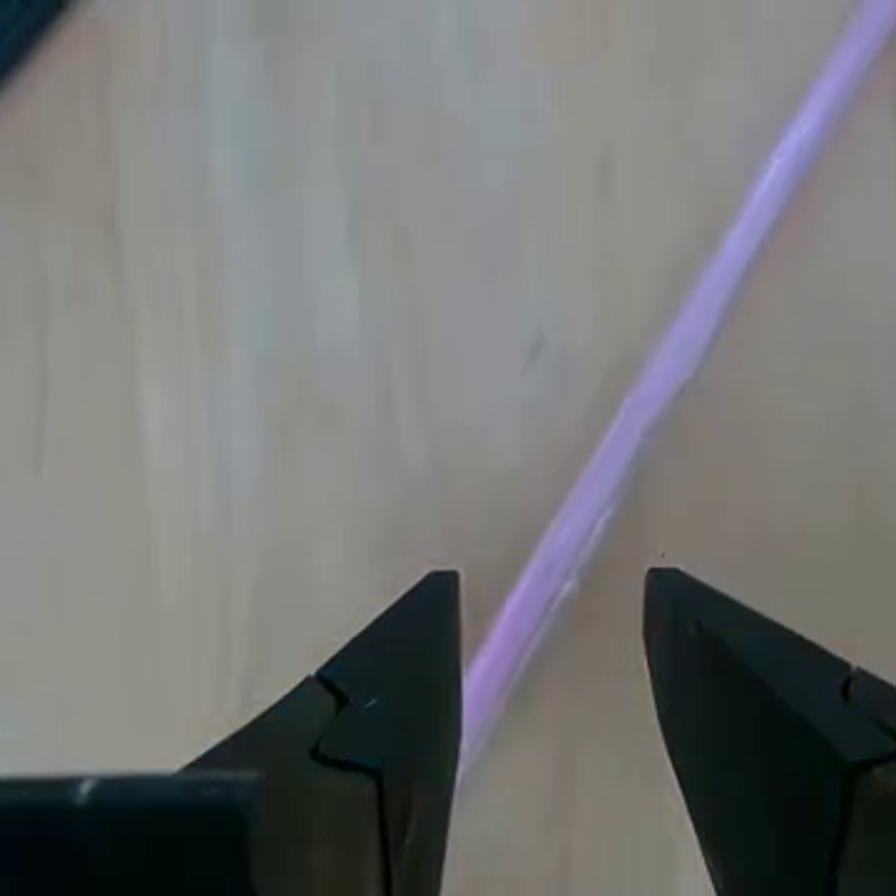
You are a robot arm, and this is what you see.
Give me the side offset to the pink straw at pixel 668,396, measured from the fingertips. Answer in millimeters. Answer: 22 mm right or so.
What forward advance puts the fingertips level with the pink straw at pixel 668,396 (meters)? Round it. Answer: Roughly 0.03 m.
